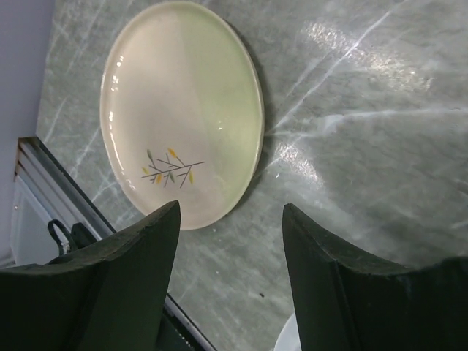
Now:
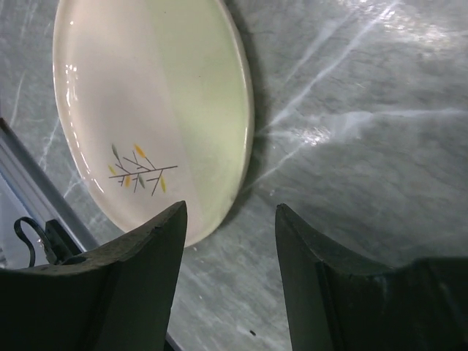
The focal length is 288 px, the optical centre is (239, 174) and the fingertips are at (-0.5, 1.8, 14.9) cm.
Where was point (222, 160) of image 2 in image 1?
[240, 155]
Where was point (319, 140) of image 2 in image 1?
[309, 135]
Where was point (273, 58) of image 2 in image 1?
[277, 82]
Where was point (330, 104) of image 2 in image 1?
[316, 110]
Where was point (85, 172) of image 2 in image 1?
[120, 173]
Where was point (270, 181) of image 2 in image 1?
[275, 168]
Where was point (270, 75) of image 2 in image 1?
[275, 93]
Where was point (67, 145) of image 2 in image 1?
[104, 153]
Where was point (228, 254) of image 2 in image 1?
[242, 230]
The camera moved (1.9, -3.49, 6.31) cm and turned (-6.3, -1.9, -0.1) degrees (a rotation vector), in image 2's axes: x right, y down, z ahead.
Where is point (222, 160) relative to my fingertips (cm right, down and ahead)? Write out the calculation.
Same point in image 1: (240, 155)
Lens distortion: small
Without the rotation = (240, 155) rotated by (6.3, 1.9, 0.1) degrees = (250, 123)
Disparity in y = 123 - 160 = -37 px
Pixels from centre = 123 - 174 = -51 px
Depth = (focal length × move down - pixels from centre × move ahead) / disparity = (288 × (-3.49) - (-51) × 6.31) / (-37) = (-1005.12 - (-321.81)) / (-37) = -683.31 / (-37) = 18.5 cm
Right of the camera = (x - centre x) × depth / focal length = (222 - 239) × 18.5 / 288 = -1.1 cm
Down from the camera = (y - centre y) × depth / focal length = (160 - 174) × 18.5 / 288 = -0.9 cm
From the fingertips = (right, down, depth) - fingertips = (-1.1, -0.9, 18.5) - (-0.5, 1.8, 14.9) = (-0.6, -2.7, 3.6) cm
Between the fingers? no
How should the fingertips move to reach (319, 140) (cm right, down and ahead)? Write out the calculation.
Same point in image 1: (309, 135)
Lens distortion: small
Without the rotation = (309, 135) rotated by (6.3, 1.9, 0.1) degrees = (321, 102)
Disparity in y = 102 - 140 = -38 px
Pixels from centre = 102 - 174 = -72 px
Depth = (focal length × move down - pixels from centre × move ahead) / disparity = (288 × (-3.49) - (-72) × 6.31) / (-38) = (-1005.12 - (-454.32)) / (-38) = -550.8 / (-38) = 14.5 cm
Right of the camera = (x - centre x) × depth / focal length = (319 - 239) × 14.5 / 288 = 4.0 cm
Down from the camera = (y - centre y) × depth / focal length = (140 - 174) × 14.5 / 288 = -1.7 cm
From the fingertips = (right, down, depth) - fingertips = (4.0, -1.7, 14.5) - (-0.5, 1.8, 14.9) = (4.5, -3.5, -0.4) cm
Between the fingers? no
